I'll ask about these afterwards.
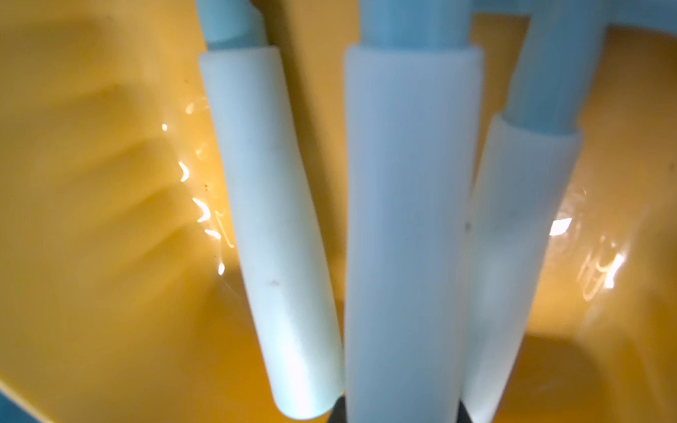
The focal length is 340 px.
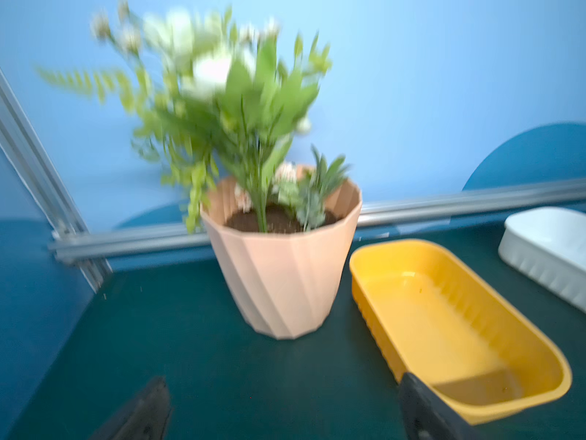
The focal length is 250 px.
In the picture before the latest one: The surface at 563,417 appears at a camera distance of nine centimetres.
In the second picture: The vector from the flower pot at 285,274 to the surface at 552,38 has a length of fifty-three centimetres.
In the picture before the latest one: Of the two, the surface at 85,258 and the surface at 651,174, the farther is the surface at 85,258.
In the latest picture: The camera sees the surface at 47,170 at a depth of thirty-six centimetres.
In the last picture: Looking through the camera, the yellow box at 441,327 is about thirty-four centimetres away.
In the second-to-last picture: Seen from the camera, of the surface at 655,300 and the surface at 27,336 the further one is the surface at 27,336.
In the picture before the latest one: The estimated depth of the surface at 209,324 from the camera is thirteen centimetres.
